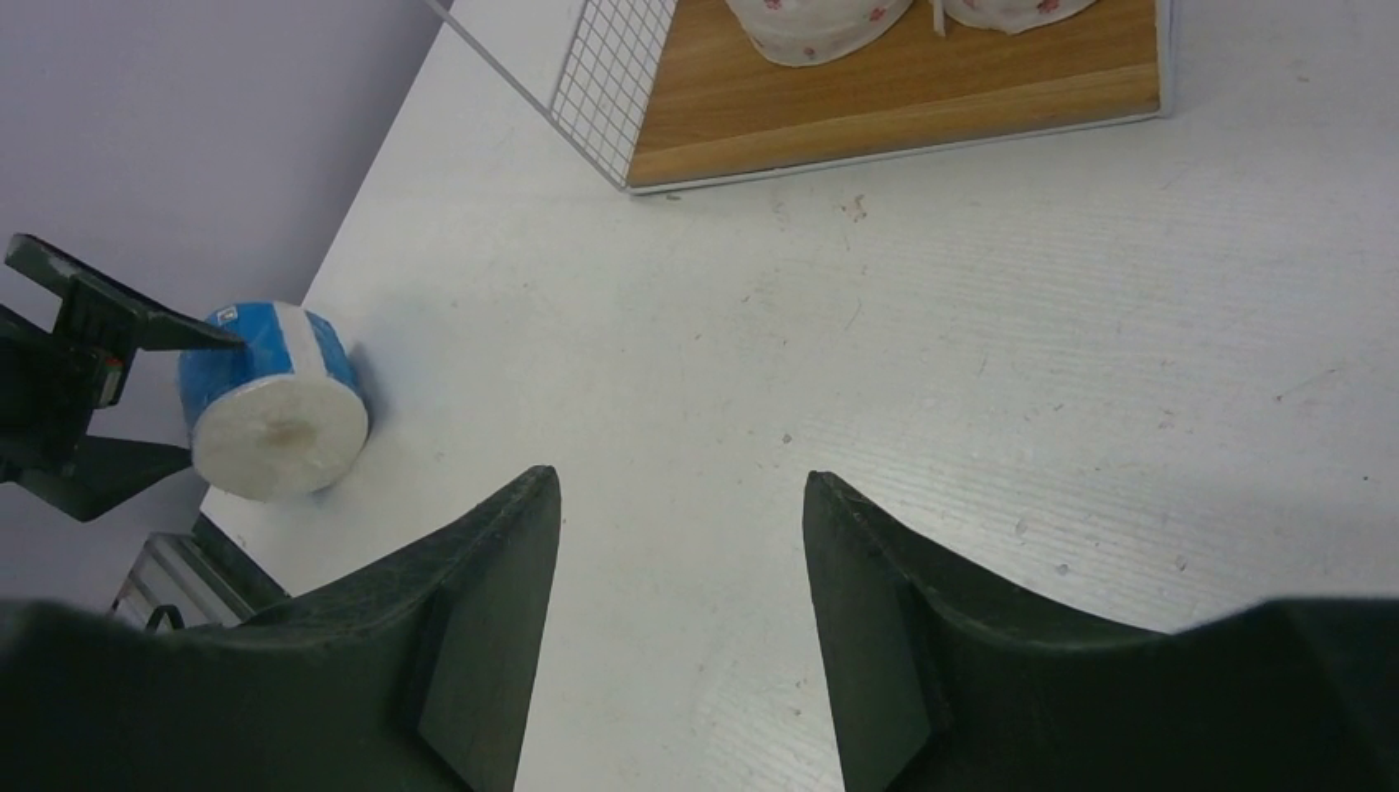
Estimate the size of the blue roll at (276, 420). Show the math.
Actual span ≈ 14.2 cm
Edges: (253, 303), (291, 495)
Span in pixels = √((291 - 253)² + (495 - 303)²) = 196 px
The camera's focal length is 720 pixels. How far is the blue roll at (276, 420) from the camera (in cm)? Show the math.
Depth = focal length × actual span / span in pixels = 720 × 14.2 / 196 = 52.2 cm
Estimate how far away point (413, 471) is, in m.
0.495
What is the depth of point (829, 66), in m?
0.400
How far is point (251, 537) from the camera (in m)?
0.576
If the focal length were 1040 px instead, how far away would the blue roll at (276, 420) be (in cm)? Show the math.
Depth = focal length × actual span / span in pixels = 1040 × 14.2 / 196 = 75.3 cm
